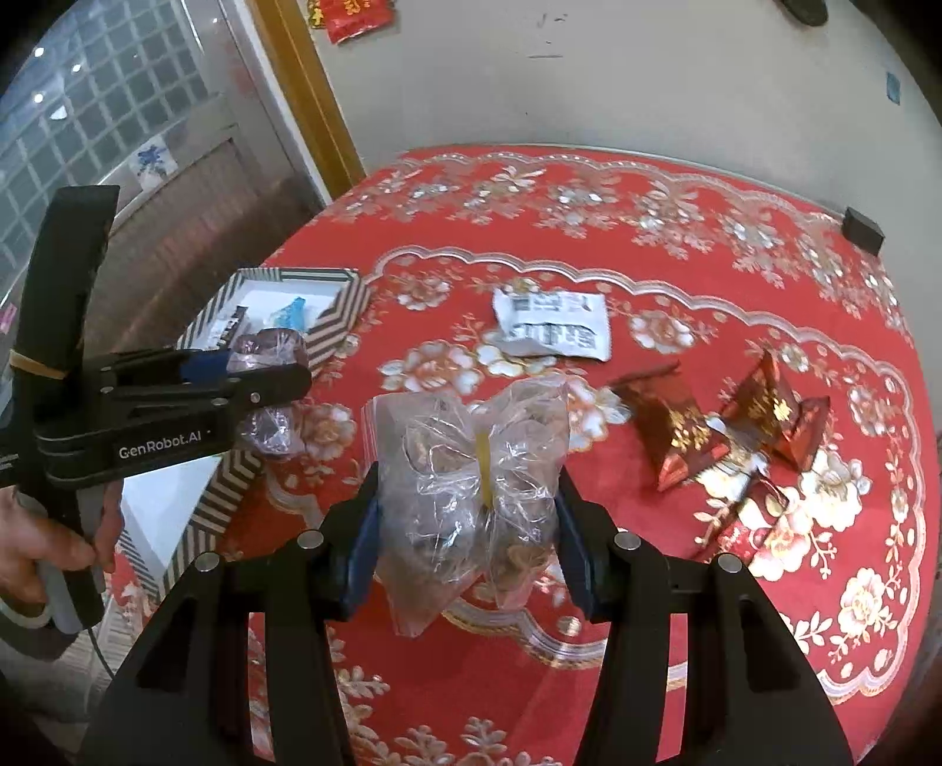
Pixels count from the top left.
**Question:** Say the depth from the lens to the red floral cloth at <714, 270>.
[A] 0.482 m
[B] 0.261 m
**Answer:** [B] 0.261 m

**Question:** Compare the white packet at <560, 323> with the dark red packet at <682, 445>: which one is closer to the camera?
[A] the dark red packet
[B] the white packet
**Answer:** [A] the dark red packet

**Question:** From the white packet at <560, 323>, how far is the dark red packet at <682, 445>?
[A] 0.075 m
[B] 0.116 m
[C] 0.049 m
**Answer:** [B] 0.116 m

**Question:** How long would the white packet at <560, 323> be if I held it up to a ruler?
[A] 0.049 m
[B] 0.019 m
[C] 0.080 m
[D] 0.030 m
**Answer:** [C] 0.080 m

